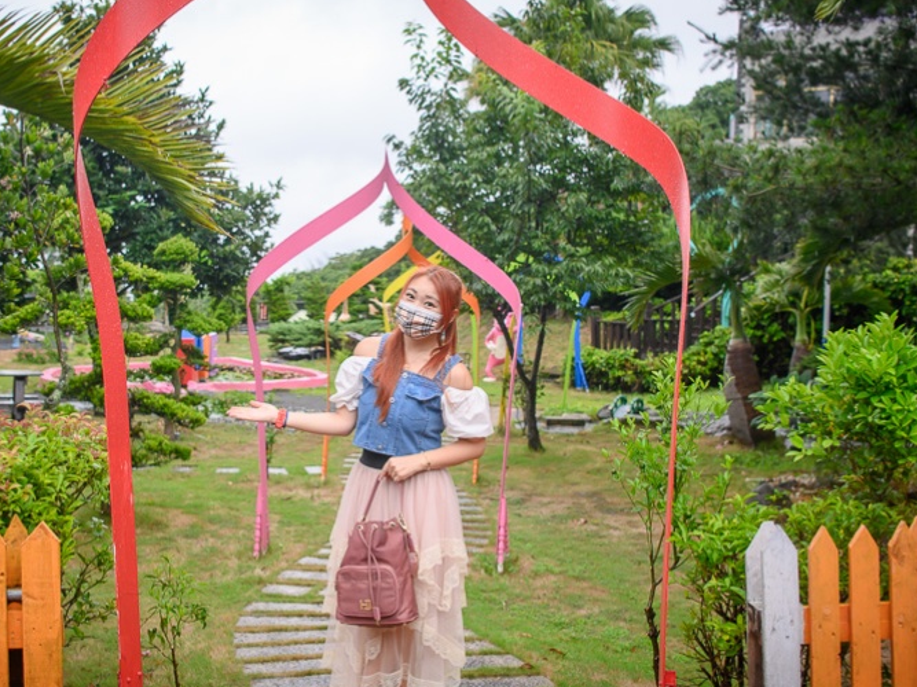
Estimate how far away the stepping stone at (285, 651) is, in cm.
436.7
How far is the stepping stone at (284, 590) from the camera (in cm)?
548.0
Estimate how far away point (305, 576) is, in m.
5.801
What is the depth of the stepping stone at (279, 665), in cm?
415.2
